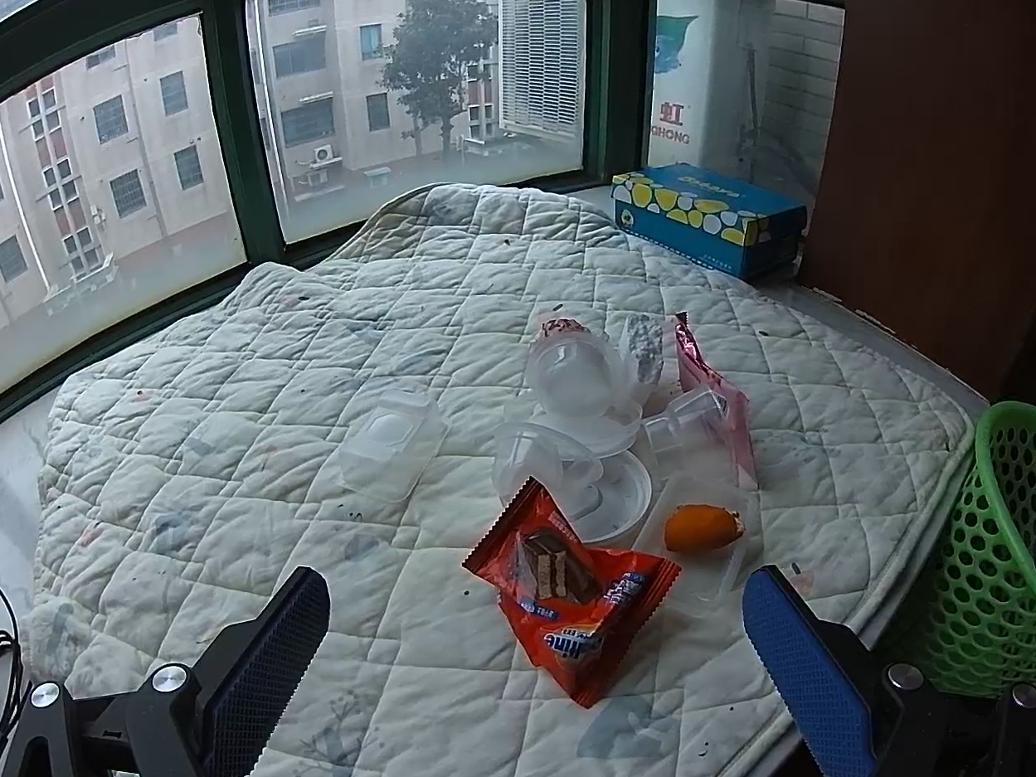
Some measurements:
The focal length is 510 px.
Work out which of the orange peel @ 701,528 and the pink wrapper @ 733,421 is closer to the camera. the orange peel
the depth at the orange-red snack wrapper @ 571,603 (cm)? 24.4 cm
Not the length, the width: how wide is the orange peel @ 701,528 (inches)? 1.2 in
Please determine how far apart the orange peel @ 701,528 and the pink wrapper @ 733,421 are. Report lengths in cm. 8.2 cm
